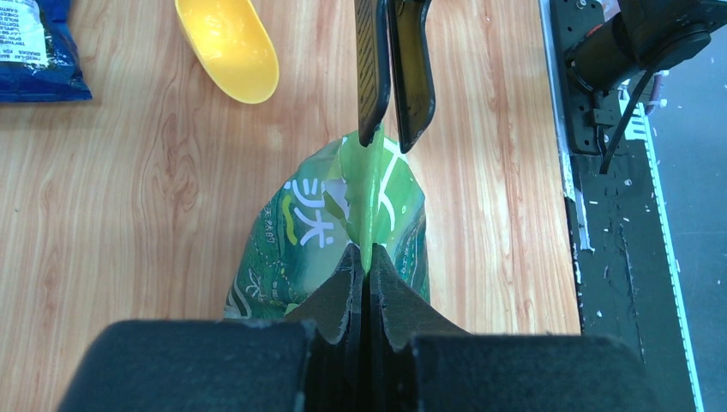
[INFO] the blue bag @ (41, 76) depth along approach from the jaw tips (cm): 13.8
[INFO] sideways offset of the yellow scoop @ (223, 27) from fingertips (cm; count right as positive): -12.4
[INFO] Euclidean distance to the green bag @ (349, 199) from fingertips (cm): 2.3
